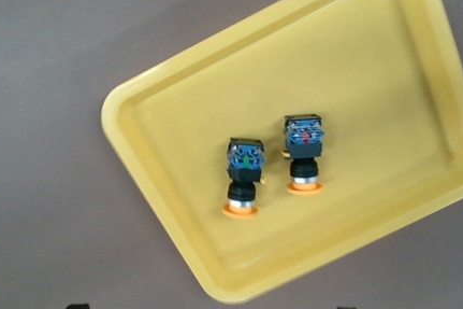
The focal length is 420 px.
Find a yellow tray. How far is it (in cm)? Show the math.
Pixel: (356, 50)
Opposite edges: (153, 207), (457, 55)
Apparent size = √((457 - 153)² + (207 - 55)²) = 340 px
Actual size ≈ 33.3 cm
Distance = focal length · actual size / apparent size = 420 · 33.3 / 340 = 41.1 cm
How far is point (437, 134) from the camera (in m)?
0.444
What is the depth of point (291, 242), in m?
0.473
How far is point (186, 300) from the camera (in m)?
0.489
